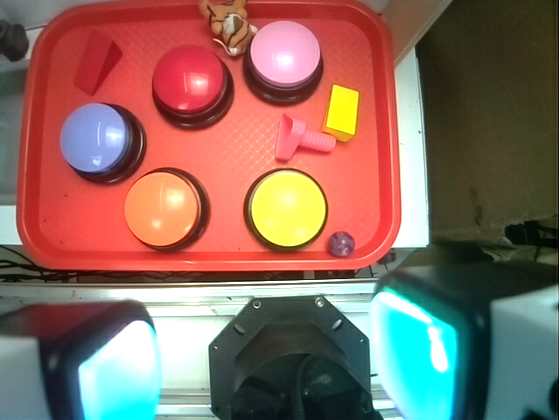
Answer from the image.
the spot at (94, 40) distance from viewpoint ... 31 centimetres
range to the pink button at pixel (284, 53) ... 29 centimetres
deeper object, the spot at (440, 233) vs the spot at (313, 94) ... the spot at (440, 233)
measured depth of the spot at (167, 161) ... 31 centimetres
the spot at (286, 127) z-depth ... 29 centimetres
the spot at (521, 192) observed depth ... 26 centimetres
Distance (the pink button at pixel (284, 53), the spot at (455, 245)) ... 31 centimetres
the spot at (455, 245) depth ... 36 centimetres
